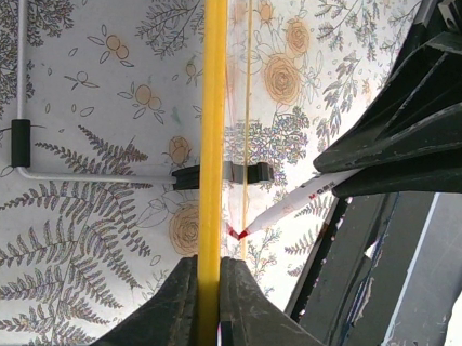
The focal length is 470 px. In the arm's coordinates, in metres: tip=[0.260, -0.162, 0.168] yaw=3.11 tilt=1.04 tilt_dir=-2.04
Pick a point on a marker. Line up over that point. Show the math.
Marker: at (322, 182)
Where the gripper would land: (65, 247)
Offset right in the picture ≈ 0.095 m
Offset up in the picture ≈ 0.036 m
Picture right, in the arm's axes = (cos(yaw), sin(yaw)) = (cos(3.11), sin(3.11)) = (-1.000, 0.032)
Picture up, in the arm's axes = (-sin(yaw), cos(yaw)) = (-0.032, -1.000)
Move = offset right * picture right + offset up * picture up = 0.095 * (-1.000, 0.032) + 0.036 * (-0.032, -1.000) = (-0.096, -0.033) m
New position = tip + move = (0.260, -0.162) + (-0.096, -0.033) = (0.164, -0.195) m
Length of the move = sqrt((-0.096)^2 + (-0.033)^2) = 0.102 m
Lined up already (within 0.02 m)? 0.102 >= 0.02, so no
